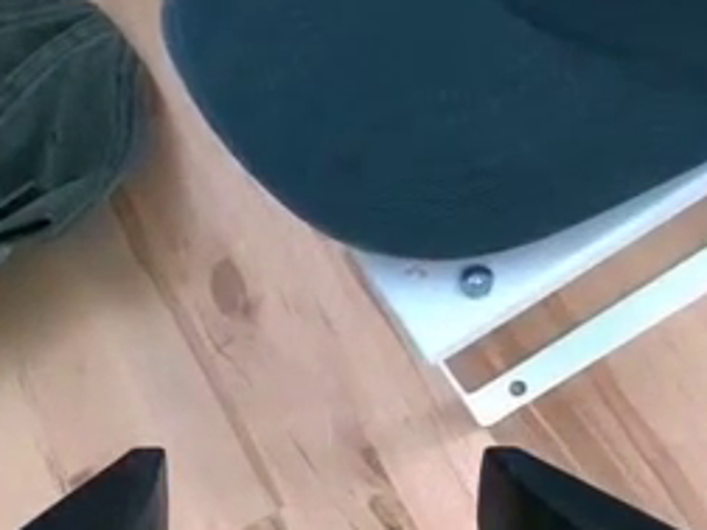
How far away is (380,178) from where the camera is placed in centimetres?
23.4

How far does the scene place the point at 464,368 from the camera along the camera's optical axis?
0.38 m

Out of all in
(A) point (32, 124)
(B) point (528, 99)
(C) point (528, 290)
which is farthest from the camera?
(A) point (32, 124)

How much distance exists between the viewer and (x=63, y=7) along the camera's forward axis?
48.2cm

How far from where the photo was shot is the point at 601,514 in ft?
0.28

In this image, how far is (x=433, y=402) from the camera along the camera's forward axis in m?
0.38

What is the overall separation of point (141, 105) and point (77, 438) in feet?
0.56

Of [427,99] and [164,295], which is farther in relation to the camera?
[164,295]

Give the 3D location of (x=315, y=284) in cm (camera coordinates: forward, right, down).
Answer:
(41.2, -1.8, 0.9)

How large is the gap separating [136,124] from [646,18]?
306 millimetres

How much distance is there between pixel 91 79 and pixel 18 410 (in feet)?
0.56

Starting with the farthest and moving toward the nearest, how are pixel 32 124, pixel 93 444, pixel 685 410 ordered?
pixel 32 124 > pixel 93 444 > pixel 685 410

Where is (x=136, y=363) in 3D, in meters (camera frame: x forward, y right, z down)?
(0.421, -0.103, 0.047)

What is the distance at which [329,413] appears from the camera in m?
0.39

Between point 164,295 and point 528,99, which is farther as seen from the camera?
point 164,295

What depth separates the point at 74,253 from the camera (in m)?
0.45

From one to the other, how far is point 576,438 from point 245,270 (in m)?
0.16

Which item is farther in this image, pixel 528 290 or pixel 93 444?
pixel 93 444

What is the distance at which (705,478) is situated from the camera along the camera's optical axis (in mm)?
349

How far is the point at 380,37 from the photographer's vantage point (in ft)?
0.72

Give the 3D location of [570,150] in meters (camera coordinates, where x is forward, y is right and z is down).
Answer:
(0.223, 0.050, -0.027)

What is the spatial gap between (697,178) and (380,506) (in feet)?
0.63

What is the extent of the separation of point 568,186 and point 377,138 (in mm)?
48
